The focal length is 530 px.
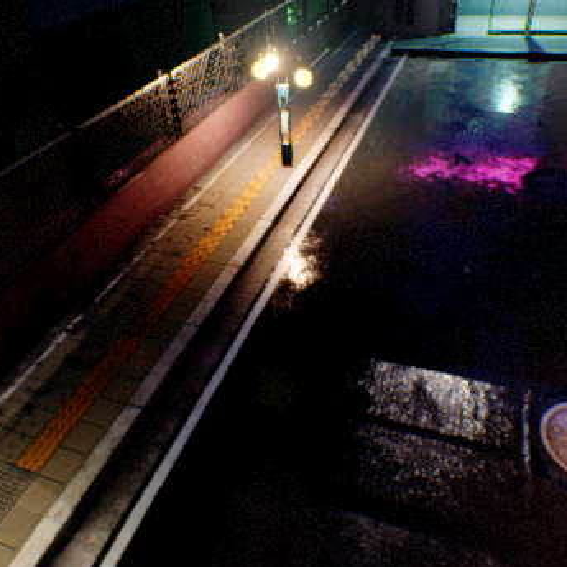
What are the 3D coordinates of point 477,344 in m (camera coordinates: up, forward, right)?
(-0.75, 6.84, 2.48)

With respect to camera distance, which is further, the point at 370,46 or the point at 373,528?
the point at 370,46

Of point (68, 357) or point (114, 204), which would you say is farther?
point (114, 204)

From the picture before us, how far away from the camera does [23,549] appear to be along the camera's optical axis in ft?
16.1

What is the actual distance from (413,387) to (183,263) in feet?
12.9

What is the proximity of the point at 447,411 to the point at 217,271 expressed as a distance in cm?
382

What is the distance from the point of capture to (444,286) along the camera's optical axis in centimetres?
776

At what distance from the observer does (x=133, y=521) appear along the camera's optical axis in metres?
5.28

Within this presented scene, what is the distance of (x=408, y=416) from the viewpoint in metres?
6.05

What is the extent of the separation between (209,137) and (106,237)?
3603 millimetres

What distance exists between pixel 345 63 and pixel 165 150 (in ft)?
31.1

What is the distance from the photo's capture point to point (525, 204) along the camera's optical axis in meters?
9.40

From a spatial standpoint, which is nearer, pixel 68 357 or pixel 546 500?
pixel 546 500

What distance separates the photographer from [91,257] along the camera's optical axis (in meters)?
7.72

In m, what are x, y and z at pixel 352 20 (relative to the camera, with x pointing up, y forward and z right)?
(10.60, 20.45, 2.75)

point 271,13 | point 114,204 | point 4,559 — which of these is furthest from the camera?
point 271,13

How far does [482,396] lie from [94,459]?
14.2 ft

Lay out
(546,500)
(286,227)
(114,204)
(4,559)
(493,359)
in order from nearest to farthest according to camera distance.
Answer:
(4,559) → (546,500) → (493,359) → (114,204) → (286,227)

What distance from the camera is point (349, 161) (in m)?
11.2

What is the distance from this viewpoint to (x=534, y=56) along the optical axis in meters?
15.9

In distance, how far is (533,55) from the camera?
52.2 feet

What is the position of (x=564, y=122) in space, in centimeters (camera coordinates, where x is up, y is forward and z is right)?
(380, 1212, 655)

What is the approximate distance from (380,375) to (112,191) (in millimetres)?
4719
